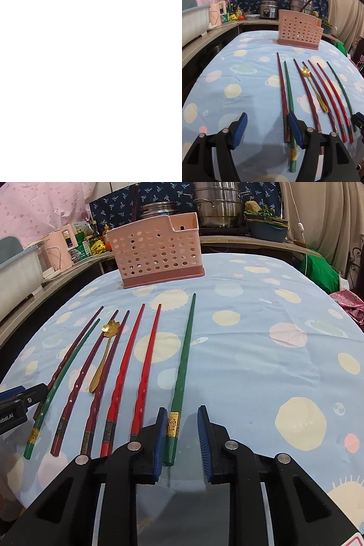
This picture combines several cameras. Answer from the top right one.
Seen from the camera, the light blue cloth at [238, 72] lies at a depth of 18.6 centimeters.
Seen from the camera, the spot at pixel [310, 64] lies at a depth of 23.0 centimeters.
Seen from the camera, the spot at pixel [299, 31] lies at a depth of 25.6 centimeters.
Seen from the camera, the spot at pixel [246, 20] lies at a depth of 66.2 centimeters.
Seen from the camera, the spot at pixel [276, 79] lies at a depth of 17.9 centimeters.
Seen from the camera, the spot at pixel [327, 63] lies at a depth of 24.7 centimeters.
